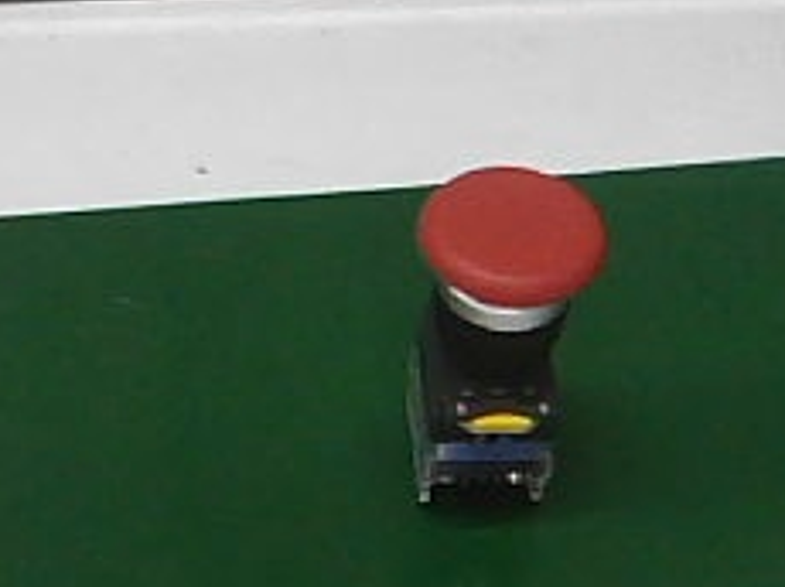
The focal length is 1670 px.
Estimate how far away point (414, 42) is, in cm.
59.5
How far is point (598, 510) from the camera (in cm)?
38.9
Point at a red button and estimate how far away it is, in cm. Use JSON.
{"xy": [510, 237], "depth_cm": 32.6}
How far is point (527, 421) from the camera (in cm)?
35.4
